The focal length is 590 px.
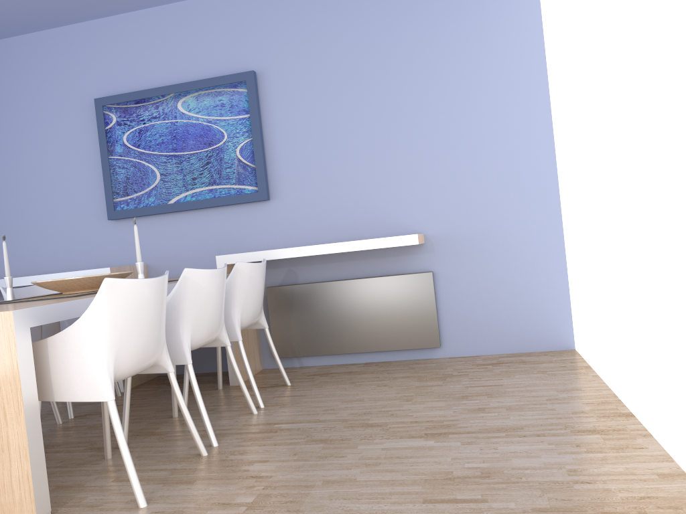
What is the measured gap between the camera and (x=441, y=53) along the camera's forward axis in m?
3.91

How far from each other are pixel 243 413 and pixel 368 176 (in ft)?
5.90

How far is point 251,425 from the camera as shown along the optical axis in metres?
2.87

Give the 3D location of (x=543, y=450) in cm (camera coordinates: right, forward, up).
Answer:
(73, 215, -70)

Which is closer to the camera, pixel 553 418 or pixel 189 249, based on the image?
pixel 553 418

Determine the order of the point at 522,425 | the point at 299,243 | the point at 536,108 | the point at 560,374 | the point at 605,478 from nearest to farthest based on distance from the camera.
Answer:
the point at 605,478
the point at 522,425
the point at 560,374
the point at 536,108
the point at 299,243

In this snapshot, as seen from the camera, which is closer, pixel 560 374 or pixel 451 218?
pixel 560 374

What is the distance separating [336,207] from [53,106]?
235cm

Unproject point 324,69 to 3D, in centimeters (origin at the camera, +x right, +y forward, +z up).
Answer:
(-13, 408, 129)

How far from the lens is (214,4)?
13.9 feet

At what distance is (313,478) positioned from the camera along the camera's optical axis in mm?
2123

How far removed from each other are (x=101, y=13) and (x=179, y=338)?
9.59 ft

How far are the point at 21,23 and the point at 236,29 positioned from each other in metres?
1.62

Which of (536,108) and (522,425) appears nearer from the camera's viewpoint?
(522,425)

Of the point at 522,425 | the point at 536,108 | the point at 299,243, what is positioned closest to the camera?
the point at 522,425

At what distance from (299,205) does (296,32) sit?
1193mm

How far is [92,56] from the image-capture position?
4452mm

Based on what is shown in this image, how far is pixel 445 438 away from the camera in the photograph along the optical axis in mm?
2396

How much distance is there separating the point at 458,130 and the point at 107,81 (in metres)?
2.62

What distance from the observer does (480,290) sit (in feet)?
12.9

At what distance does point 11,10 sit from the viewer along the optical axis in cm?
414

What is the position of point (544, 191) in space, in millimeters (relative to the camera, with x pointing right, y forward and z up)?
(1291, 3809, 419)

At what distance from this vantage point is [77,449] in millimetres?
2780
